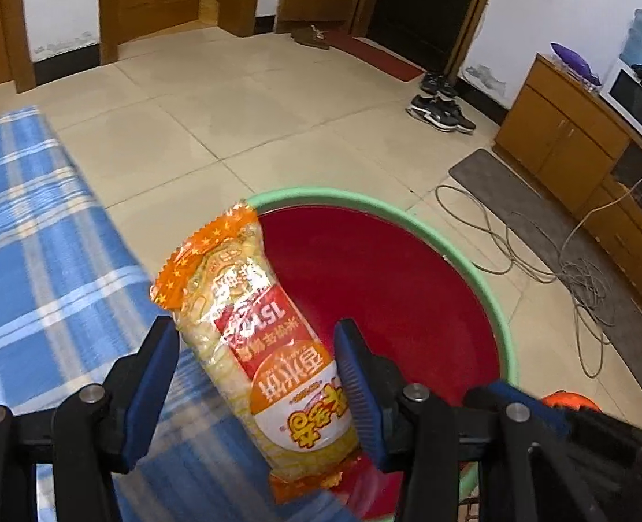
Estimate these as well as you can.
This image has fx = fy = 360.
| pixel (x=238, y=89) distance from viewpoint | 1388 mm |
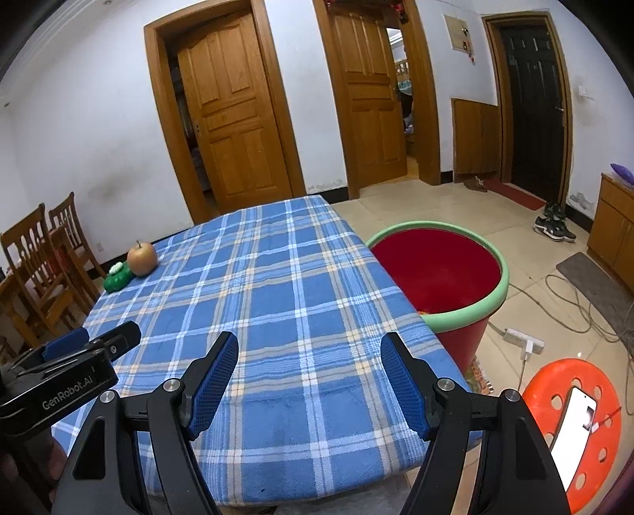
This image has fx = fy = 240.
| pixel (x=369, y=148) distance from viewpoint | 2099 mm |
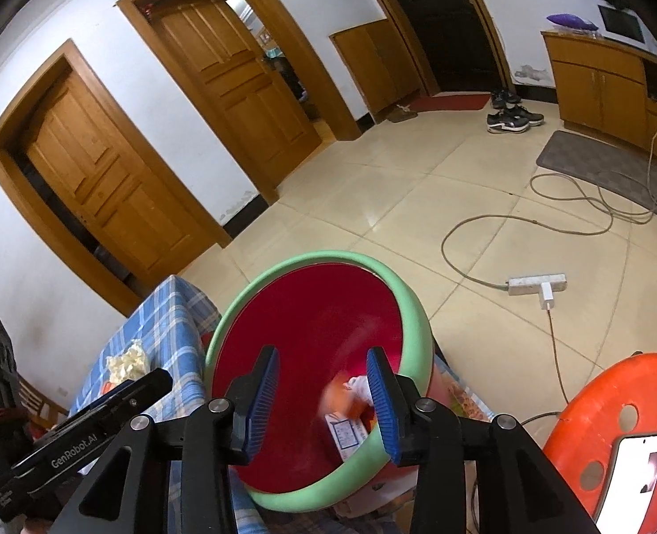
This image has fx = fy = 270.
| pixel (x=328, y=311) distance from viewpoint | 324 mm |
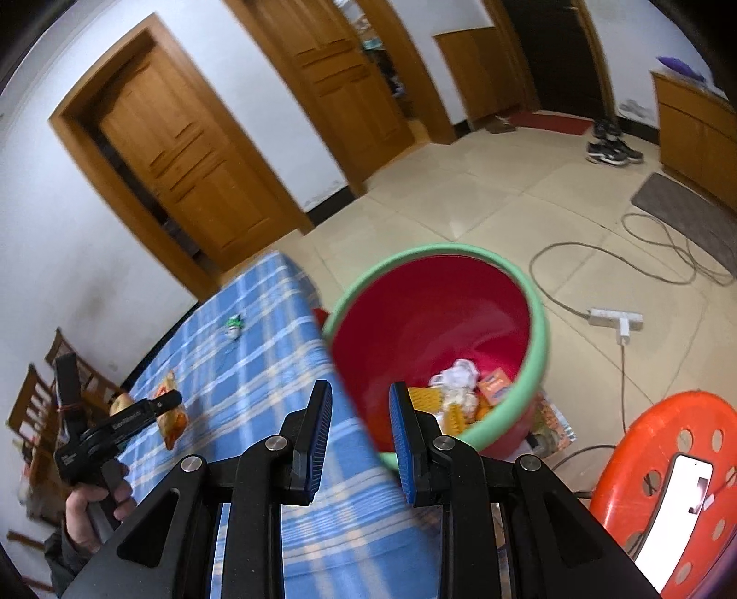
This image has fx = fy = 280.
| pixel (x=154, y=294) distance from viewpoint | 1640 mm |
